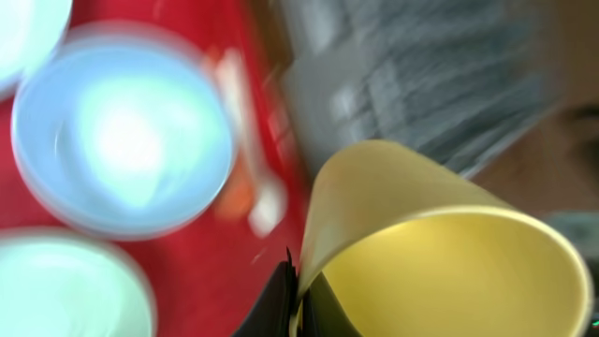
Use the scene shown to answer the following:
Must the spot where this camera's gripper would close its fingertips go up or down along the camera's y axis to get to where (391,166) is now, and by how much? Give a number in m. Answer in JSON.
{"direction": "up", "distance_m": 0.035}

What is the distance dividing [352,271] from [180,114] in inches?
7.10

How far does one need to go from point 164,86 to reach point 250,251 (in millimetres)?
155

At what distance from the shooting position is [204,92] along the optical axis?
25.2 centimetres

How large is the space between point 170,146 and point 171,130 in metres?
0.013

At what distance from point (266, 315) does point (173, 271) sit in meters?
0.199

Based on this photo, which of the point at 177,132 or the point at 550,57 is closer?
the point at 177,132

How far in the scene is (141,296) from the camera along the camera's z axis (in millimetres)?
218

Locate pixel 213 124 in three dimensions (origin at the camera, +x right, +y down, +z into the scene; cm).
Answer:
(-7.2, -3.8, 25.3)

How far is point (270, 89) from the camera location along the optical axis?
0.294 metres

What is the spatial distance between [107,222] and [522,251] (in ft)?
0.762

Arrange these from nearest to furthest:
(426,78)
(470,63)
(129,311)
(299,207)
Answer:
(129,311) < (299,207) < (426,78) < (470,63)

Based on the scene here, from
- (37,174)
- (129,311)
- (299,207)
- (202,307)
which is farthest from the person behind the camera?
(299,207)

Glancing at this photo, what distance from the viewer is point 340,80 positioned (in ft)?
0.861

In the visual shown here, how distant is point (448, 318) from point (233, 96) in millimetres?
226

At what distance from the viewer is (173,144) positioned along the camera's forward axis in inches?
9.31

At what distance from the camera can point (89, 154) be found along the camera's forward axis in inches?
7.99

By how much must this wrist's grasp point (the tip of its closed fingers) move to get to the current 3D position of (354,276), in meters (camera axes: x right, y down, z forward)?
(0.026, 0.015, 0.043)

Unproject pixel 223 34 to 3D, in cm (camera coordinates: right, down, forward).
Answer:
(-6.8, -12.0, 26.7)

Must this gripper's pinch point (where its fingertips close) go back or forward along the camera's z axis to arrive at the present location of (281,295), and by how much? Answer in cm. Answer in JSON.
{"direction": "back", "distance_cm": 2.6}

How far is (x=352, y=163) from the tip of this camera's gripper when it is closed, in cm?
5.1

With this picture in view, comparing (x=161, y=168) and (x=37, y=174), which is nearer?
(x=37, y=174)

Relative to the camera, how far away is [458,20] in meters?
0.489

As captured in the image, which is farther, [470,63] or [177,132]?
[470,63]

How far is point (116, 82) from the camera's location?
0.705ft

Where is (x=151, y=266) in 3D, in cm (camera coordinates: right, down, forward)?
(-11.0, 7.1, 22.3)

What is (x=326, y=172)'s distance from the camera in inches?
5.06
